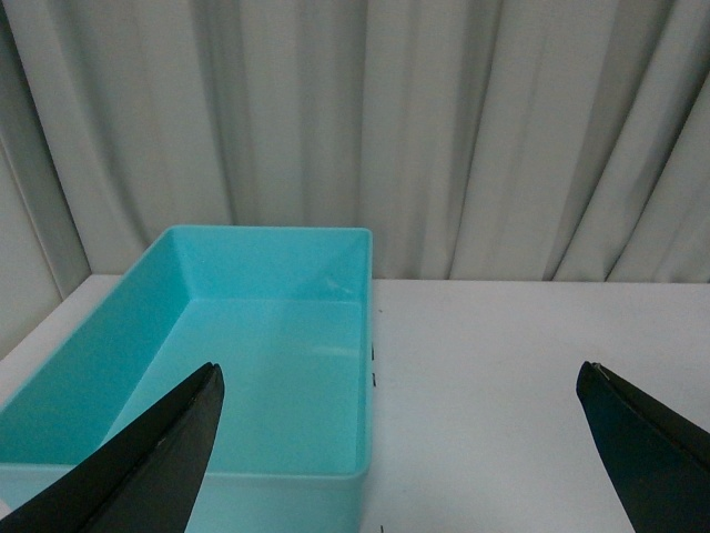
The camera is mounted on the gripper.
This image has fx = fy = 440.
Camera-to-pixel (434, 233) range?
(A) 579 mm
(B) 198 mm
(C) 339 mm
=> A
Depth to pixel (67, 131), please.
(A) 773 mm
(B) 506 mm
(C) 216 mm
(D) 331 mm
=> B
How much distance separates the camera from pixel (64, 442)?
(A) 187 mm
(B) 608 mm
(C) 337 mm
(D) 1097 mm
=> C
I wonder if pixel (244, 455) is further away from the camera than pixel (557, 53).
(A) No
(B) Yes
=> A
When you look at this photo, can you tell me which of the two, pixel (287, 177) or pixel (240, 369), is positioned farther away from the camera that took it?
(A) pixel (240, 369)
(B) pixel (287, 177)
=> B
If I drew a straight line from pixel (287, 177) to pixel (64, 442), how long would it be?
(A) 347 mm
(B) 1649 mm
(C) 757 mm
=> A
Measure the straight-line distance from pixel (67, 131) to pixel (244, 455).
(A) 762 mm
(B) 419 mm
=> B
